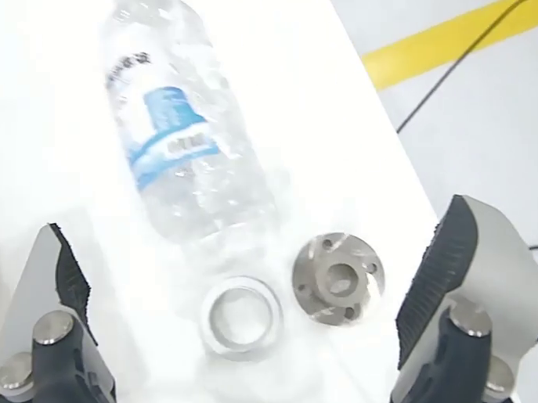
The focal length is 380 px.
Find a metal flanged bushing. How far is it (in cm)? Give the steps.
Location: (337, 278)
Edge pixels: (303, 309), (368, 244)
Apparent size = √((368 − 303)² + (309 − 244)²) = 92 px
Real size ≈ 5.6 cm
Distance from the camera = focal length × real size / apparent size = 380 × 5.6 / 92 = 23.1 cm
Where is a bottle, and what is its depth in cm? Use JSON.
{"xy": [195, 166], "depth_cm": 19.1}
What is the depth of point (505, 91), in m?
0.808
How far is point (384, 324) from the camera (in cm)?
23.2
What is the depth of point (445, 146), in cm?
80.0
